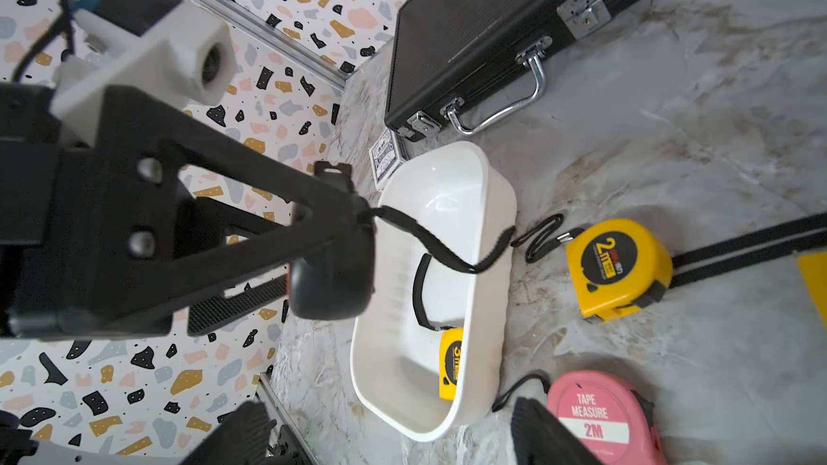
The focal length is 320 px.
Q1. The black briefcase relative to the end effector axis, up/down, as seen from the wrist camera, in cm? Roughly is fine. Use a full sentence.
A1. Seen from the wrist camera, the black briefcase sits off the gripper axis vertically, at 13 centimetres up.

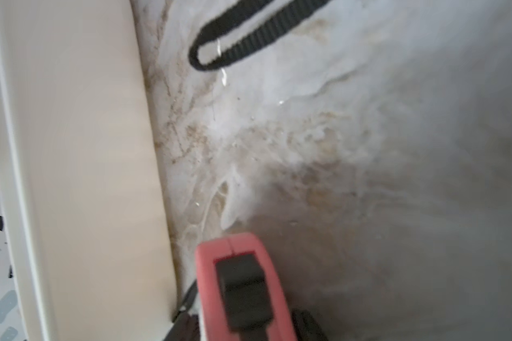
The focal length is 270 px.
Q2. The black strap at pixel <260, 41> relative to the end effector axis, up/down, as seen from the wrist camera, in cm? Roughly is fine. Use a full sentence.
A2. Seen from the wrist camera, the black strap at pixel <260, 41> sits off the gripper axis vertically, at 8 centimetres up.

